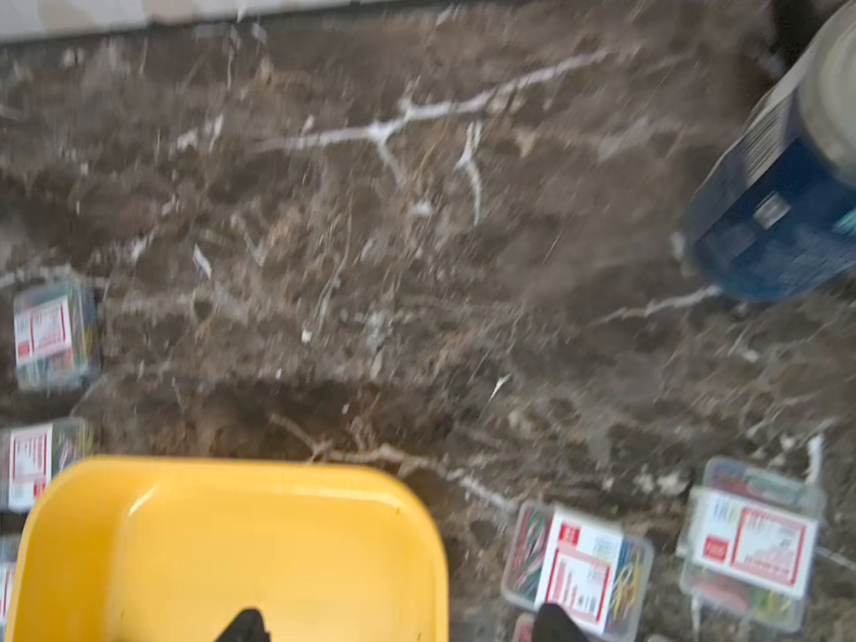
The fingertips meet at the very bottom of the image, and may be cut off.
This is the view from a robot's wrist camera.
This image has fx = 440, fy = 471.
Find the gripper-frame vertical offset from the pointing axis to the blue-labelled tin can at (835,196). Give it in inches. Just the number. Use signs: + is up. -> 3
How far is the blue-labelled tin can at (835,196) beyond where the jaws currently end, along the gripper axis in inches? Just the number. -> 5
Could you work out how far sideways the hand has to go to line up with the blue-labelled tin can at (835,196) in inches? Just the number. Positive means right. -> 7
